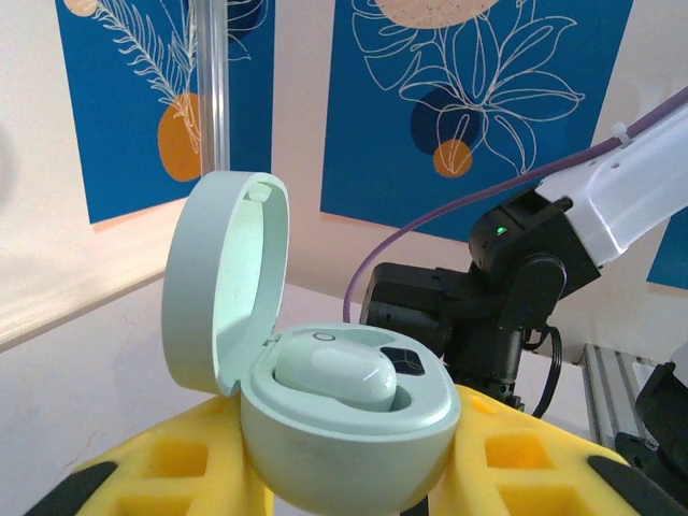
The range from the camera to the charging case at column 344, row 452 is 6.5 cm.
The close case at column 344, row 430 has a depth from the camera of 6.6 cm.
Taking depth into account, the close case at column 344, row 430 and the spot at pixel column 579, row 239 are 25.1 cm apart.
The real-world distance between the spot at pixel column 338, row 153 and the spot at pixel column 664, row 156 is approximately 55.9 cm.
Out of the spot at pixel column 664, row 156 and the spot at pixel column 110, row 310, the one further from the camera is the spot at pixel column 110, row 310.
